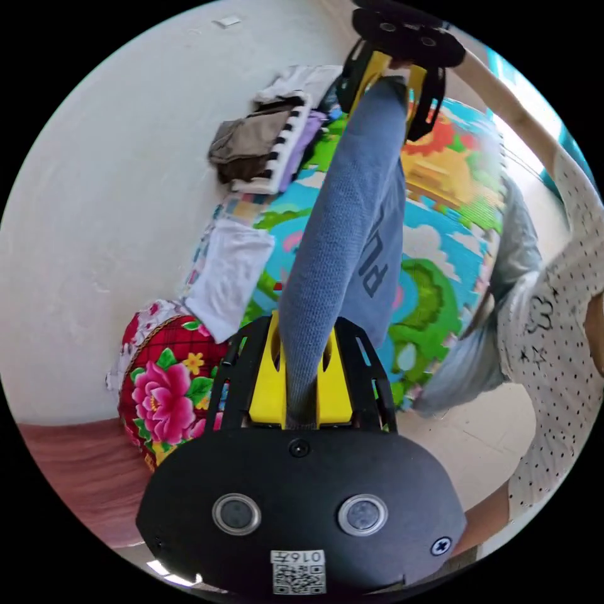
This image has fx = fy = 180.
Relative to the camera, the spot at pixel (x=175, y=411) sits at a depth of 411 mm.
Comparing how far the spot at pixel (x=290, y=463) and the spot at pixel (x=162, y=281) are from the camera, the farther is the spot at pixel (x=162, y=281).
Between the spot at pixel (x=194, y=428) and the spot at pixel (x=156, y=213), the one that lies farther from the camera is the spot at pixel (x=156, y=213).
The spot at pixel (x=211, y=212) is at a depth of 693 mm.
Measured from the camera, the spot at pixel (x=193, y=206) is 607 mm away.
